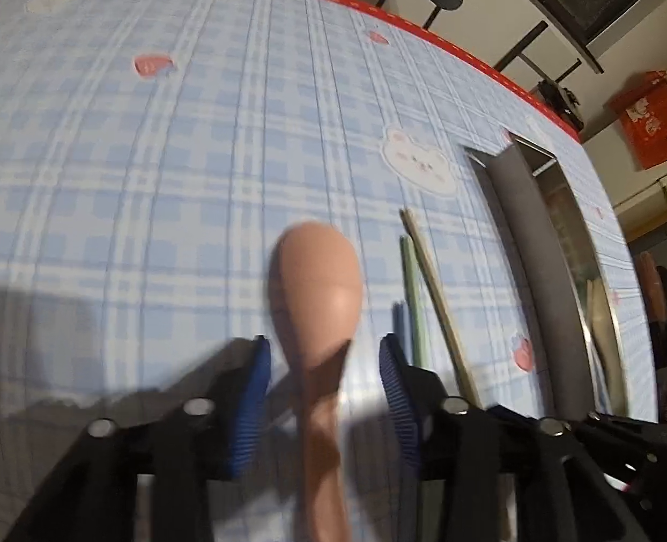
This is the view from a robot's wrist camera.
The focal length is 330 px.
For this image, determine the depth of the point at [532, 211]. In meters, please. 0.213 meters.
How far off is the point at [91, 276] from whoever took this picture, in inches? Maybe 4.1 inches.
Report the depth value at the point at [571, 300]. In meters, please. Roughly 0.186 meters from the viewpoint.
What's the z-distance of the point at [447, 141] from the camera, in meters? 0.243 meters.
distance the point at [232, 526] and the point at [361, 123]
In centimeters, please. approx 23.1 centimeters
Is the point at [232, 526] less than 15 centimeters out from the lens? Yes
